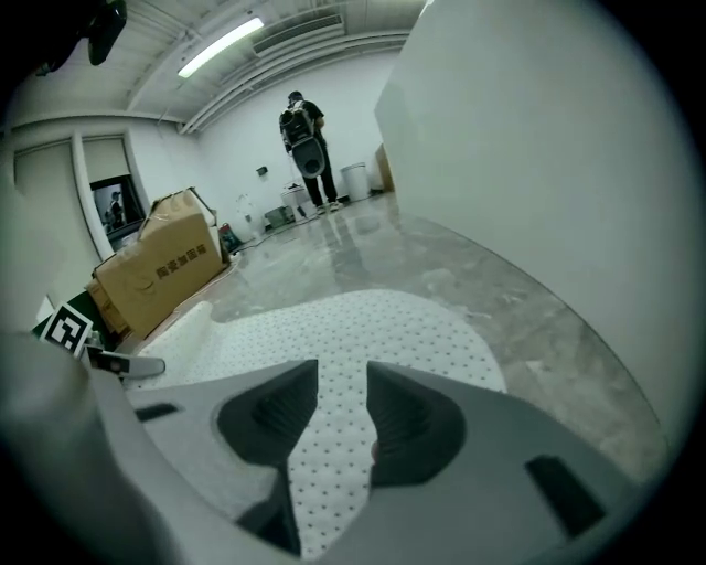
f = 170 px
I want the one farther from the camera, pixel (376, 242) or pixel (389, 226).
=> pixel (389, 226)
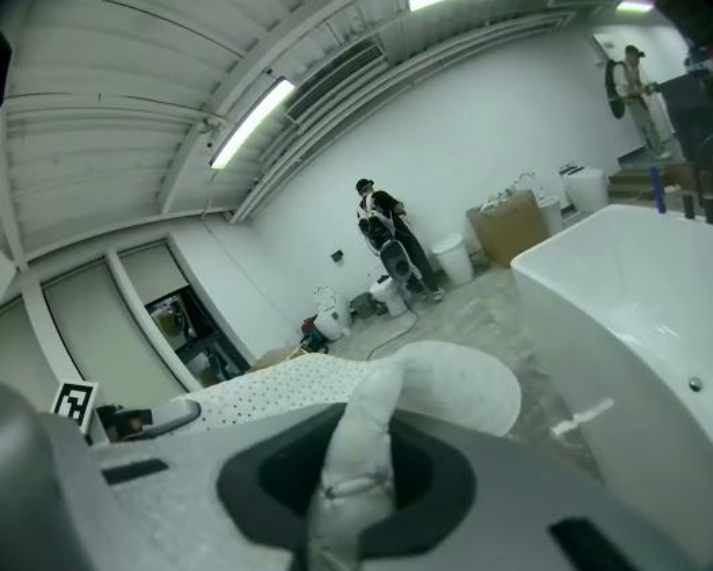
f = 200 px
I want the one farther from the camera, pixel (504, 319) or pixel (320, 342).
=> pixel (320, 342)
